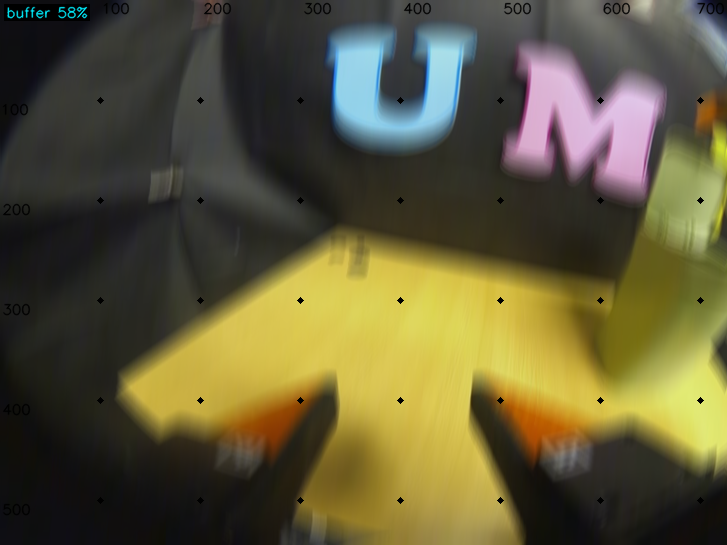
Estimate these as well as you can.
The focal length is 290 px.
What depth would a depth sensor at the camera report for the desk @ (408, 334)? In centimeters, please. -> 49.2 centimeters
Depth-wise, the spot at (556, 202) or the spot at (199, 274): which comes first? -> the spot at (556, 202)
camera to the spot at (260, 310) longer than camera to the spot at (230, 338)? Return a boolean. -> true
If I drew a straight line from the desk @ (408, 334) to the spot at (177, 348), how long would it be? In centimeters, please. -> 41.3 centimeters
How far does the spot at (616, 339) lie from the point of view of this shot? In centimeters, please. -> 32.7 centimeters
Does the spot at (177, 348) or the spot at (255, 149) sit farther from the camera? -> the spot at (255, 149)
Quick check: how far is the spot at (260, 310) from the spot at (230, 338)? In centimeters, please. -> 10.2 centimeters
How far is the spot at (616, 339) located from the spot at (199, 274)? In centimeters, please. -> 102.5 centimeters
